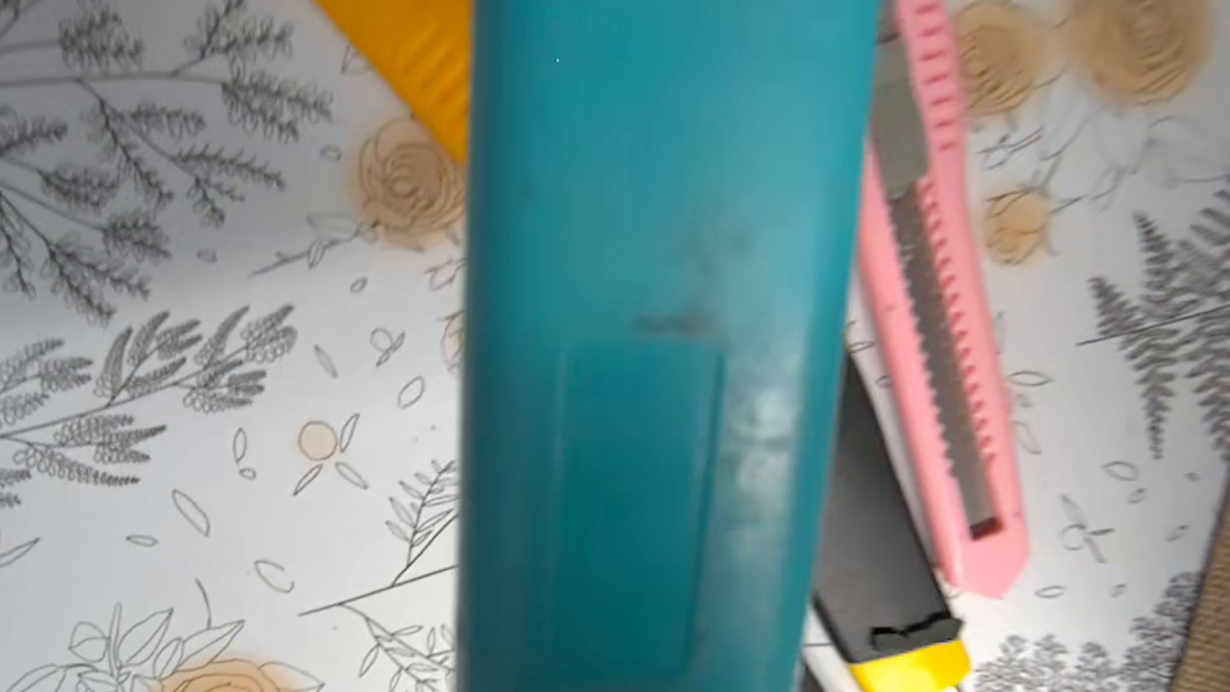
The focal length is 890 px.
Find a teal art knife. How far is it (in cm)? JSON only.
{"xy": [653, 324], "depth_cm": 6.1}
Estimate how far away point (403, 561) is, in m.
0.224
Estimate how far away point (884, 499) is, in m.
0.218
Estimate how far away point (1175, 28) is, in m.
0.227
